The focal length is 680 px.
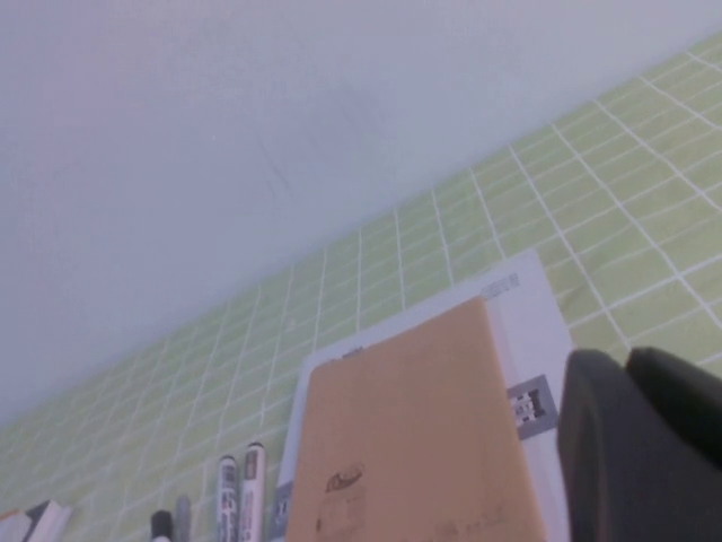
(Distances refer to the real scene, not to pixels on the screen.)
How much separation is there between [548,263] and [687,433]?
0.45m

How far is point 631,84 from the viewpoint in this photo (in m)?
0.71

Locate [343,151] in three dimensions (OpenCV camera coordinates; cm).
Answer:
(-1.0, -14.6, 78.0)

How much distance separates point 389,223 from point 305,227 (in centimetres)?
11.0

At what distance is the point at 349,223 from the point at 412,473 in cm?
48.1

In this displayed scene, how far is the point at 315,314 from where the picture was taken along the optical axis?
69.3 centimetres

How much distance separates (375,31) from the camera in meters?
0.72

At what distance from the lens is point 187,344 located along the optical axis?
0.83 meters

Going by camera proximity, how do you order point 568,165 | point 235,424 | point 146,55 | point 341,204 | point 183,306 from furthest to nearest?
point 183,306 > point 341,204 > point 146,55 > point 568,165 > point 235,424

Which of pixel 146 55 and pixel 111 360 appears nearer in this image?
pixel 146 55

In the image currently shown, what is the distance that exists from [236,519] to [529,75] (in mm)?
539

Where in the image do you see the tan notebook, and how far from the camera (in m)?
(417, 430), 0.401 m

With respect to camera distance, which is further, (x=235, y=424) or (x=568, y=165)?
(x=568, y=165)

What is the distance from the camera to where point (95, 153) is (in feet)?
2.57

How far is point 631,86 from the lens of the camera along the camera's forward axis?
71.2cm

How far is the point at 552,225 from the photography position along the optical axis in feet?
1.87

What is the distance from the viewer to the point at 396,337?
500 mm

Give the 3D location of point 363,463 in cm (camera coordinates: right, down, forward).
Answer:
(0.7, 10.9, 40.4)
